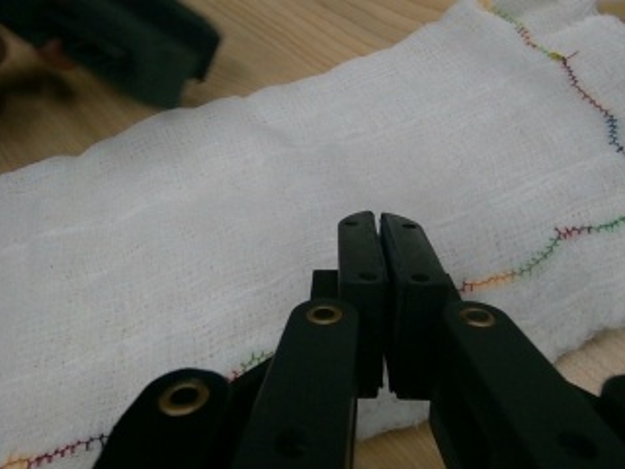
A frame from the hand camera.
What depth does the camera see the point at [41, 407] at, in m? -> 0.111 m
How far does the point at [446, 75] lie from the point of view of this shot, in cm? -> 17.0 cm
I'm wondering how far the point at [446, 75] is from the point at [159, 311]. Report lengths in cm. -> 14.0 cm
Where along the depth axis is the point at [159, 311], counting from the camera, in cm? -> 13.1 cm
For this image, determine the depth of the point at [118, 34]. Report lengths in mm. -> 144 mm
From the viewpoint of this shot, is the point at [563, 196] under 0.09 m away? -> no
